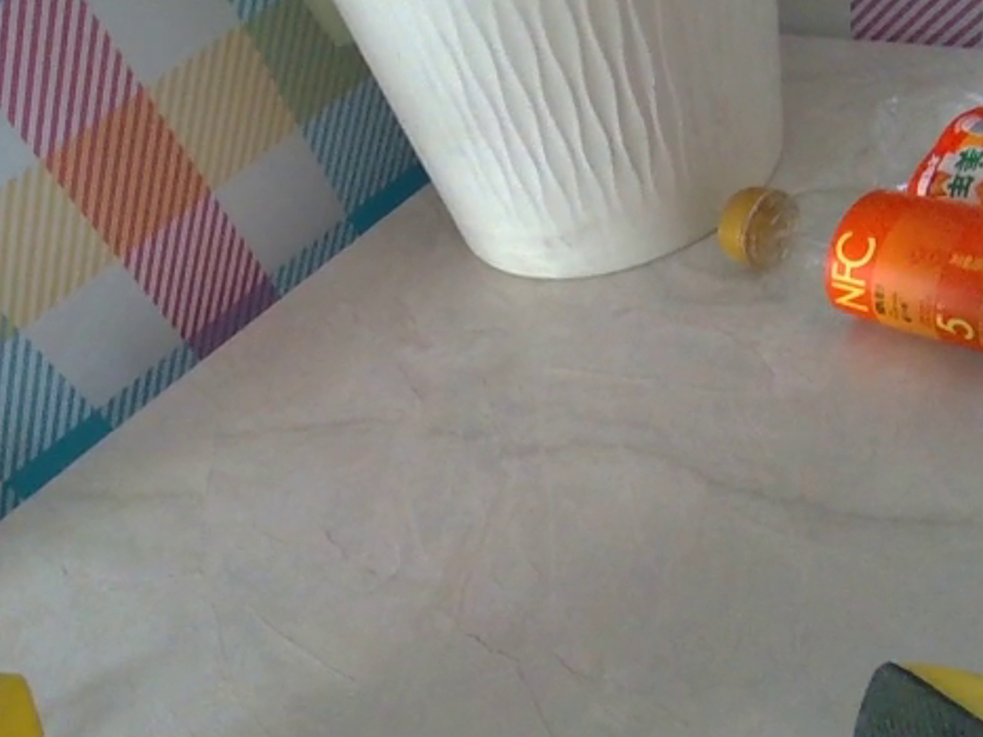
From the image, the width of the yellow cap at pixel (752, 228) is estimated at 3.3 centimeters.
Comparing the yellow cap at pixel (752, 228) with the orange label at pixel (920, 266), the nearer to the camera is the orange label.
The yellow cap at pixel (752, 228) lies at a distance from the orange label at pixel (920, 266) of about 9.5 centimeters.
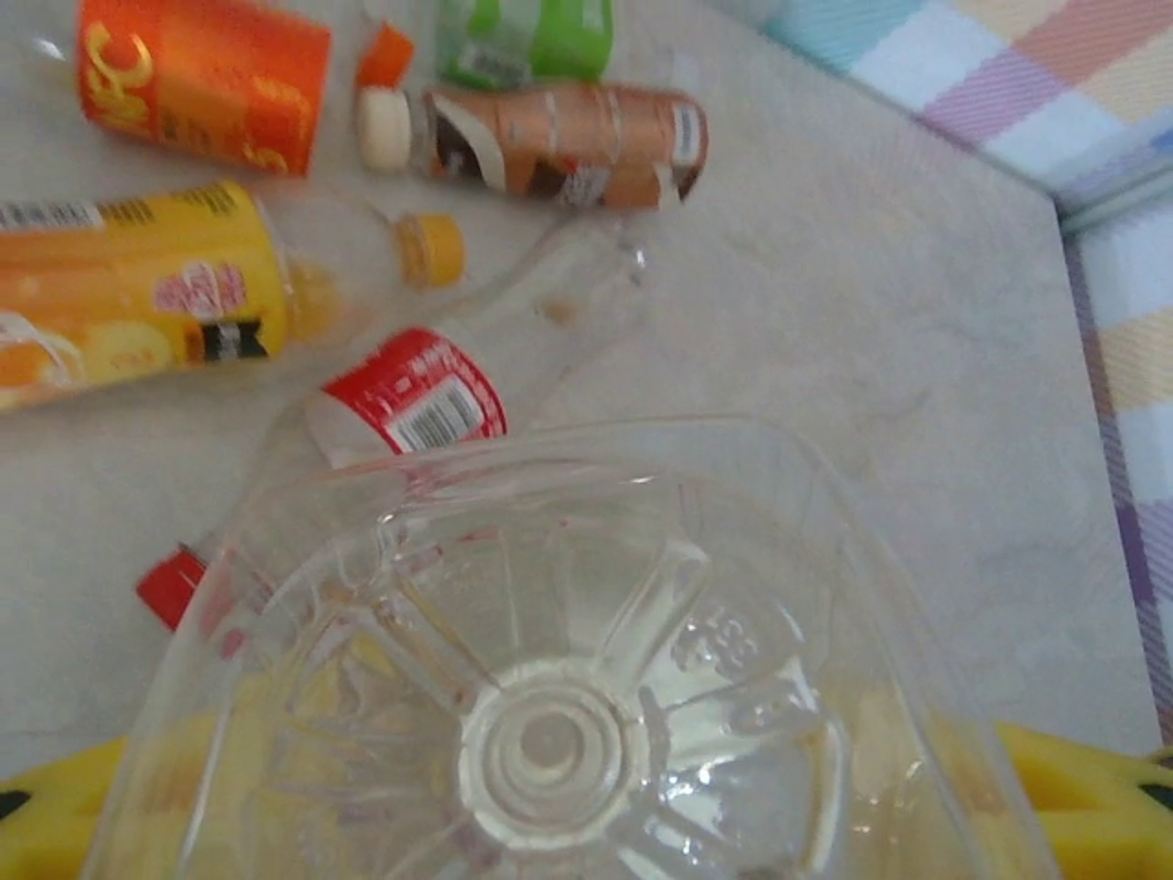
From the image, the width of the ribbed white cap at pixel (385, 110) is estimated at 2.3 centimeters.
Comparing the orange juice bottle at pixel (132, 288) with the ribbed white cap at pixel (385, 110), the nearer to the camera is the orange juice bottle.
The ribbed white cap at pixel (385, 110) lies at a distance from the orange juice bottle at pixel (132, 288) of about 14.2 centimeters.
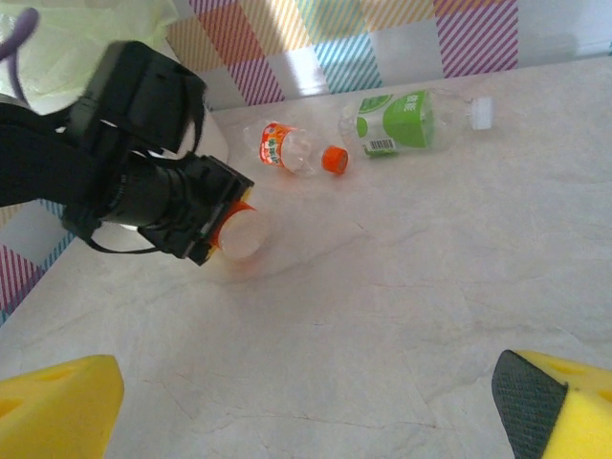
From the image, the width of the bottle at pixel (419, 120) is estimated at 6.3 centimeters.
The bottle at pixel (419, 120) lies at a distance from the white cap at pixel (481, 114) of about 6.1 centimeters.
